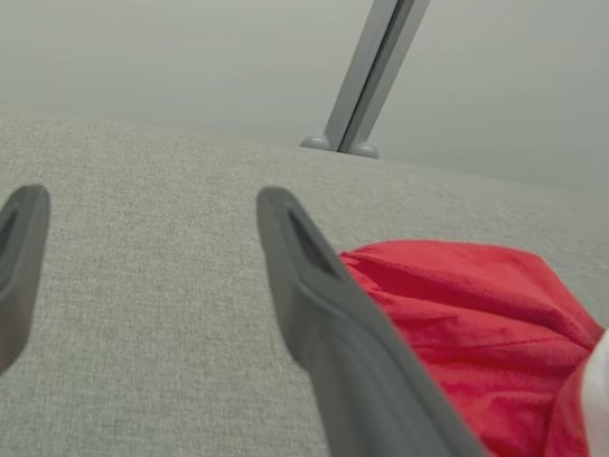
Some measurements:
Q1. Judge whether the spot at (67, 295) lies more than 20cm away from the camera.
A1. Yep.

Q2. Distance from camera: which is greater, the spot at (232, 215) or the spot at (505, 294)?
A2. When the spot at (232, 215) and the spot at (505, 294) are compared by camera distance, the farther is the spot at (232, 215).

Q3. Guess how far the spot at (148, 148) is from the lens.
A3. From where the picture was taken, the spot at (148, 148) is about 37.5cm away.

Q4. Estimate the distance between the camera and the spot at (500, 95).
A4. The depth of the spot at (500, 95) is 79.4cm.

Q5. How far does the spot at (151, 154) lie from the point of view of this shot?
A5. The camera depth at the spot at (151, 154) is 37.0cm.

Q6. For this image, determine the depth of the spot at (147, 131).
A6. The estimated depth of the spot at (147, 131) from the camera is 40.1cm.

Q7. Judging from the image, how far is the spot at (147, 131) from the spot at (232, 215)?
A7. The distance separating the spot at (147, 131) and the spot at (232, 215) is roughly 12.1cm.

